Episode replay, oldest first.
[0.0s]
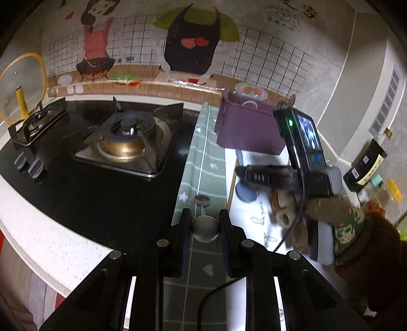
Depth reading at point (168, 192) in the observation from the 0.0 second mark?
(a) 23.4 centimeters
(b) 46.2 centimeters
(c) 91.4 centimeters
a
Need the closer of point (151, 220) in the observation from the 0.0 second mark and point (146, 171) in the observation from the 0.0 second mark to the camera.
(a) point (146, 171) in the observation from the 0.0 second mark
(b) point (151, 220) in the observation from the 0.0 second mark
b
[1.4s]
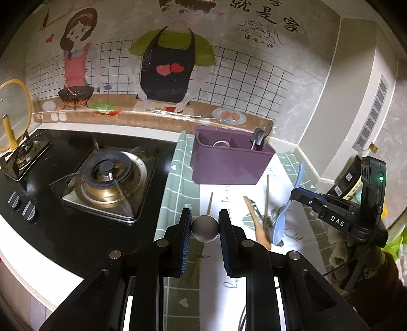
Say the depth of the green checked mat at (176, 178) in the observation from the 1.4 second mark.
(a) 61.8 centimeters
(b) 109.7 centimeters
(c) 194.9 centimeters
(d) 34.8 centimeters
d
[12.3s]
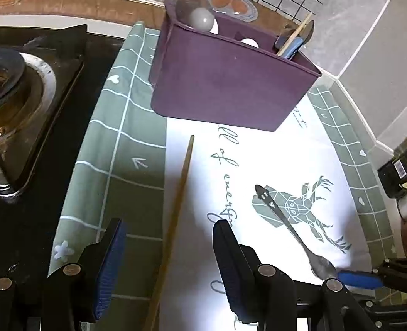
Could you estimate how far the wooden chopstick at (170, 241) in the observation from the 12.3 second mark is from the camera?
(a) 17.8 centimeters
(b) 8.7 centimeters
a
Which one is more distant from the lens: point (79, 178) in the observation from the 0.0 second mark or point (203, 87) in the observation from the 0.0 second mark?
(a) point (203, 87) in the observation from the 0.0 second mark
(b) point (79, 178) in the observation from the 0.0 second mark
a
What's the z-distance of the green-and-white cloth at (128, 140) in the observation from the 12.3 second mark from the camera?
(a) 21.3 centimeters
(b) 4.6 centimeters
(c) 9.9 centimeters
a
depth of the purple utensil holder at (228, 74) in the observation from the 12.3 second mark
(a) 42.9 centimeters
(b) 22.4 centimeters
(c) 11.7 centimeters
b
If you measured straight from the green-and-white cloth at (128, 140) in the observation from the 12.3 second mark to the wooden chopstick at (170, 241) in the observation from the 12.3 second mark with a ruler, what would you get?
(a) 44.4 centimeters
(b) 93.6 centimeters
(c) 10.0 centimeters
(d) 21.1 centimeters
c
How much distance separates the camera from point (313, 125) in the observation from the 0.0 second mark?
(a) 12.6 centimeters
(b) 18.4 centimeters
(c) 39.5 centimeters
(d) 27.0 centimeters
b
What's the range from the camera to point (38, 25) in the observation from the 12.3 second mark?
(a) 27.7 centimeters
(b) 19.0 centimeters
a
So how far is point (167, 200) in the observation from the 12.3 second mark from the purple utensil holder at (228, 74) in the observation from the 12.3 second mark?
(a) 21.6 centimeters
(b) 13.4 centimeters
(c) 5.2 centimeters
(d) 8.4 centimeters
b
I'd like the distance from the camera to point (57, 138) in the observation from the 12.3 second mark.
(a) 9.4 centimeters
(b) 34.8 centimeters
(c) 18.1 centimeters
c
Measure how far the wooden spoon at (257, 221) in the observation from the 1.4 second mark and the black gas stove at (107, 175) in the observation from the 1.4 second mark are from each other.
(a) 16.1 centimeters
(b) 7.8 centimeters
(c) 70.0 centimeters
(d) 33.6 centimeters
d
